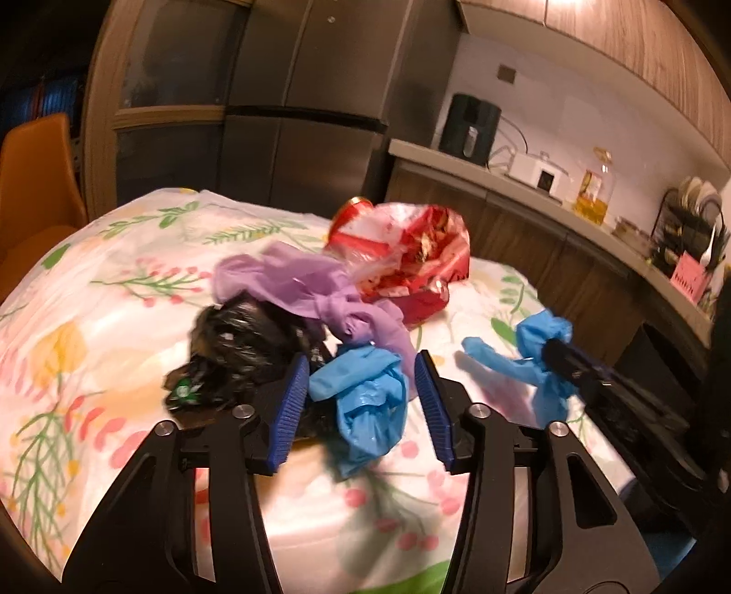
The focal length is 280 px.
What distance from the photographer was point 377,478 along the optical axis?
0.129 meters

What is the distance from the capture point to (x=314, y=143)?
0.791 metres

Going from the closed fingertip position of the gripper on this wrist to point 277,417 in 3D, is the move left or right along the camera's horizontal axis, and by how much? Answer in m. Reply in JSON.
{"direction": "left", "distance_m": 0.025}

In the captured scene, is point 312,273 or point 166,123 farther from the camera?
point 166,123

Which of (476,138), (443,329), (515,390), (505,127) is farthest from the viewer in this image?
(505,127)

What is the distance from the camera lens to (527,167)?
0.853m

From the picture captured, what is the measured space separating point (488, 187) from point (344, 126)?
470 mm

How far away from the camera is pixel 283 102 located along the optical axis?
2.512 feet

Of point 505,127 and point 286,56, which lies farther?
point 505,127

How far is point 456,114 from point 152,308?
119.6 centimetres

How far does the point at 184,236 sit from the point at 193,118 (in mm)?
950

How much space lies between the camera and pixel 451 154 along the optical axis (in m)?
0.997

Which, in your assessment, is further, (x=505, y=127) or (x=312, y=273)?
(x=505, y=127)

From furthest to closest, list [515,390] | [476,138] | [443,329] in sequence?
[476,138] > [443,329] > [515,390]

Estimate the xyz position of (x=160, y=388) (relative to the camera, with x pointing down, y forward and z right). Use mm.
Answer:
(59, 128, -122)

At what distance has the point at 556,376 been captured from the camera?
14.6 centimetres

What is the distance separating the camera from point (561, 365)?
0.456 feet

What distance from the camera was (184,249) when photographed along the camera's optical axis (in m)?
0.260

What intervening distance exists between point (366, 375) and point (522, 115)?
4.737ft

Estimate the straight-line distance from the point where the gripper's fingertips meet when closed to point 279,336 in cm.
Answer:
4.3

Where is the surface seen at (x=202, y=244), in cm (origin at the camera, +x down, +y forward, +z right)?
(-5.4, 28.0, -18.4)

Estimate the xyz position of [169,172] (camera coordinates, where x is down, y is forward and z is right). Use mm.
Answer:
(-487, 866, -795)

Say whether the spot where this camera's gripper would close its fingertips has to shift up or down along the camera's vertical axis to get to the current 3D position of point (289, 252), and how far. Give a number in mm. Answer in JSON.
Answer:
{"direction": "up", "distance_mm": 56}

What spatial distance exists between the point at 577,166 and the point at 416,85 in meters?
0.877

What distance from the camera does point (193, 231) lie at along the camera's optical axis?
30.0 centimetres

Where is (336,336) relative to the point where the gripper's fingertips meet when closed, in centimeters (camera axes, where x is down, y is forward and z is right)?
(-1.1, 1.5, -1.3)
